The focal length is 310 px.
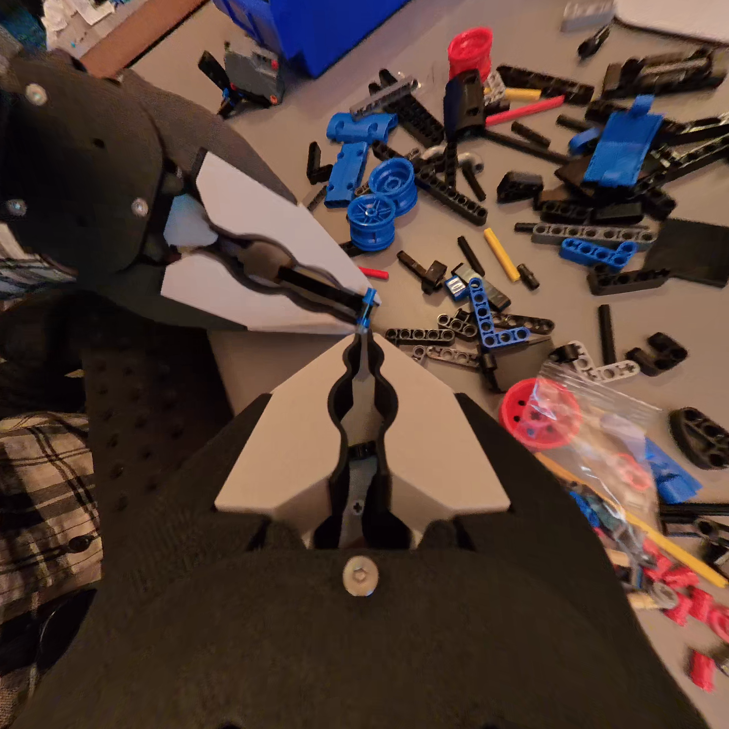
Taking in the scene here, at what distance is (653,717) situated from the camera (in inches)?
1.46

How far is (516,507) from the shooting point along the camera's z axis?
0.06 metres

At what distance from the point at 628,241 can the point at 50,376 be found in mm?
651

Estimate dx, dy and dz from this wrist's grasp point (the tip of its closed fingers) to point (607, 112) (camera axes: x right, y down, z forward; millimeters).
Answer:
(144, -135, 29)

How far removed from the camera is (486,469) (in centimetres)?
7.2

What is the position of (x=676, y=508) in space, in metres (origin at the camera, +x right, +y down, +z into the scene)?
(0.123, 0.057, 0.121)

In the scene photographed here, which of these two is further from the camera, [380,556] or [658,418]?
[658,418]

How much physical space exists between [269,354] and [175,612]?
176 mm

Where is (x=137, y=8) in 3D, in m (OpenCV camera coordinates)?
(-0.314, -0.493, 0.423)

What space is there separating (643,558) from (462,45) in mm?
333

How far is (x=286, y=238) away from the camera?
0.14 m

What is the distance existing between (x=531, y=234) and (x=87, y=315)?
1.117ft

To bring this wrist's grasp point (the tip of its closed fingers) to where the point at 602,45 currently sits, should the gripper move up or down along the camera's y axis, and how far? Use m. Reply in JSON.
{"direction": "up", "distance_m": 0.203}

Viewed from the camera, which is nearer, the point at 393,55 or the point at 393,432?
the point at 393,432

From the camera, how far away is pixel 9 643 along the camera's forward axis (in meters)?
0.15

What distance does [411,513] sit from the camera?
0.07 m

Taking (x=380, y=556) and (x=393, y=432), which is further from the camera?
(x=393, y=432)

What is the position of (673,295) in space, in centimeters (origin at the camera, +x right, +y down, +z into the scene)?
(15.0, -3.3, 14.9)

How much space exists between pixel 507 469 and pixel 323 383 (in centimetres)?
5.7

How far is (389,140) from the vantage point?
0.791 ft

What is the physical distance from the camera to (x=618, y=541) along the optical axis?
0.12 m

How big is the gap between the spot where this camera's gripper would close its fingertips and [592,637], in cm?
12.6

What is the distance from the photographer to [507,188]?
0.599 feet

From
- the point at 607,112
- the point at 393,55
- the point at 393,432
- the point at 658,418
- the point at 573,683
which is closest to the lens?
the point at 573,683

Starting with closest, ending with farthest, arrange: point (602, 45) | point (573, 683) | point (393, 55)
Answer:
point (573, 683), point (602, 45), point (393, 55)

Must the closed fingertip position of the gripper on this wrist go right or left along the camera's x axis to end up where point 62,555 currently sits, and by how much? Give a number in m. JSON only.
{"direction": "left", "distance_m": 0.186}

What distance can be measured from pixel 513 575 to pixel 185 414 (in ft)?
0.65
